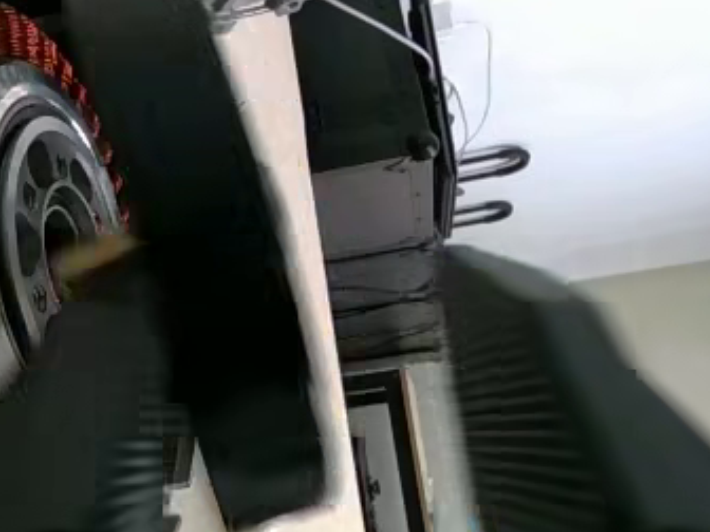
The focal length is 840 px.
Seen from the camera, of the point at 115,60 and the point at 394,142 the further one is the point at 394,142.
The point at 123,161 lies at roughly 8.5 centimeters from the camera.
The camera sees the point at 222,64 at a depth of 8.4 centimeters.
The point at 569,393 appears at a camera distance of 7.8 centimeters.
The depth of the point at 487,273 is 9.8 centimeters.
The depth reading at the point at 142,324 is 8.5 centimeters.
